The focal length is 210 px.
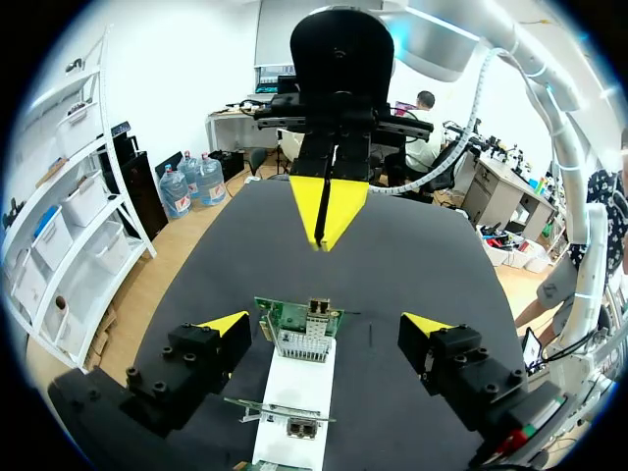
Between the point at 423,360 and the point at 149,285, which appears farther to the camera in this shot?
the point at 149,285

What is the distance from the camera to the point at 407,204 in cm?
55.1

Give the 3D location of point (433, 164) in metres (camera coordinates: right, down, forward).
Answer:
(0.909, -0.629, 1.466)

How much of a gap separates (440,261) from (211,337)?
43.7 centimetres

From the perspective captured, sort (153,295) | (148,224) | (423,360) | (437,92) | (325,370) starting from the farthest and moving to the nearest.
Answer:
1. (437,92)
2. (148,224)
3. (153,295)
4. (325,370)
5. (423,360)

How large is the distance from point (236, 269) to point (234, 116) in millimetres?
2377

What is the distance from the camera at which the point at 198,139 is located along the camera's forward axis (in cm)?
199.2

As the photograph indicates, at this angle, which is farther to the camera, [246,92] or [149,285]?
[246,92]

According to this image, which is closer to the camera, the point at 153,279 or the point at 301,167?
the point at 301,167

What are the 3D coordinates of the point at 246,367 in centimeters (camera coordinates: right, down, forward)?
(-10.1, 16.7, 21.9)

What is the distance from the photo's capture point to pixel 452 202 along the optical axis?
2140 millimetres

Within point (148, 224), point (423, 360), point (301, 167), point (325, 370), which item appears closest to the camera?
point (423, 360)

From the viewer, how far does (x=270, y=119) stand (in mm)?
141

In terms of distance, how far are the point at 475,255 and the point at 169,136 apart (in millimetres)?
2552

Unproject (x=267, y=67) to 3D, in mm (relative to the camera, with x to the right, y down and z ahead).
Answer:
(-860, -2629, 2234)

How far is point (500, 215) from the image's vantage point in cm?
138.7

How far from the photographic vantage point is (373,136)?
0.475 feet

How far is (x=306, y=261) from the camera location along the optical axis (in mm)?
366

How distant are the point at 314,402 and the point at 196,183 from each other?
1.977 meters

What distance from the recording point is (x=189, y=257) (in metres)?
0.340

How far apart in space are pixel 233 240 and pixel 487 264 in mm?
589

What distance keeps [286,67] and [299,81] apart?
322.7 centimetres

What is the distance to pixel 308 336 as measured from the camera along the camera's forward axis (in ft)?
0.557
